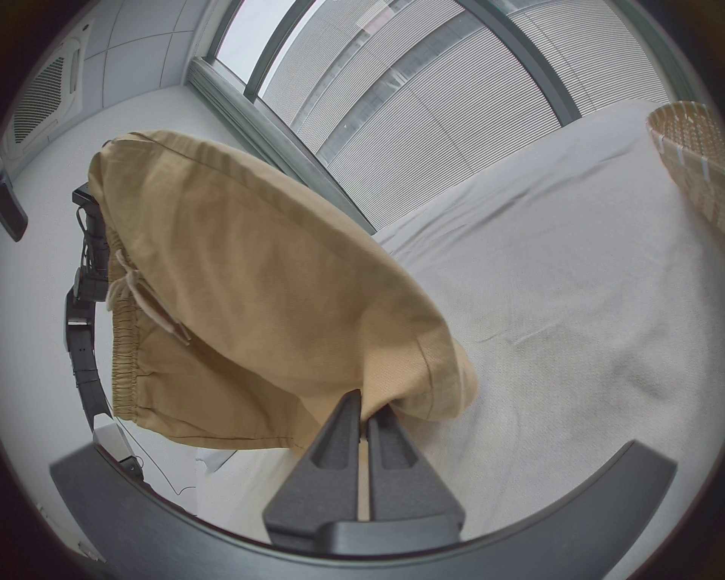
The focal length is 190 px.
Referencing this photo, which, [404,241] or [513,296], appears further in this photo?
[404,241]

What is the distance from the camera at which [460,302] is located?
0.719ft

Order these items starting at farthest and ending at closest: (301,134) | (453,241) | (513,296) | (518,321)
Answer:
1. (301,134)
2. (453,241)
3. (513,296)
4. (518,321)

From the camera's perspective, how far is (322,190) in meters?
1.23

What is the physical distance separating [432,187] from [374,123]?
1.771ft

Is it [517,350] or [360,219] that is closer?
[517,350]

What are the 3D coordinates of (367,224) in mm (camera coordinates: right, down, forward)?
(38, -446, 1266)

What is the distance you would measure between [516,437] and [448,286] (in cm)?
20.6

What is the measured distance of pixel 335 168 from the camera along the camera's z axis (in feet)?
4.18

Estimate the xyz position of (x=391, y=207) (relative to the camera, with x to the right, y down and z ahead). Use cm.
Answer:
(20.4, -57.2, 126.6)

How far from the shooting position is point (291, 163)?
1.17 metres

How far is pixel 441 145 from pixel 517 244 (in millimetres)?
1030

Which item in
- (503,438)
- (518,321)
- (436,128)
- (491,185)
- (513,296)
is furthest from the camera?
(436,128)

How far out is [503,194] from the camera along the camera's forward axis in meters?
0.35

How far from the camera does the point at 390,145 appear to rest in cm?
101.2

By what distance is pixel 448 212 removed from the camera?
0.53 metres

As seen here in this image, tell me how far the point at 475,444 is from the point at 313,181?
145.4 centimetres

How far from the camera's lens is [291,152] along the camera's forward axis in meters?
1.13

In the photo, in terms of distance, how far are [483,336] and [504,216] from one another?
0.833ft

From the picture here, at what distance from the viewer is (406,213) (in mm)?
1241

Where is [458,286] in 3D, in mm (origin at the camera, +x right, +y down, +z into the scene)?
(129, -6, 243)

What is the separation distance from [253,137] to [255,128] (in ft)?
0.22

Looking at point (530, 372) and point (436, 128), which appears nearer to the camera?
point (530, 372)
